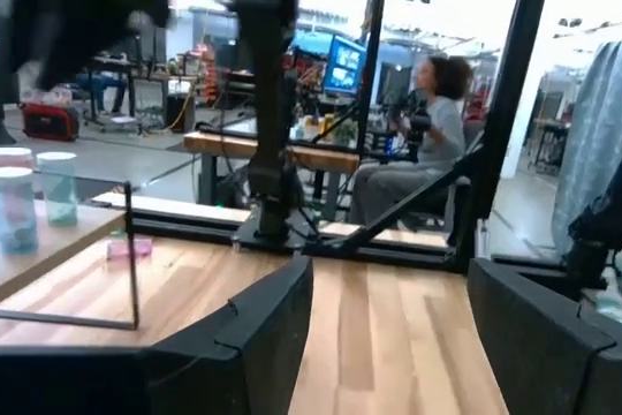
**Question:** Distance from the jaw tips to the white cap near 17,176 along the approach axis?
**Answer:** 16.8 centimetres

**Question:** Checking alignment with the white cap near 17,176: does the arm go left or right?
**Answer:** left

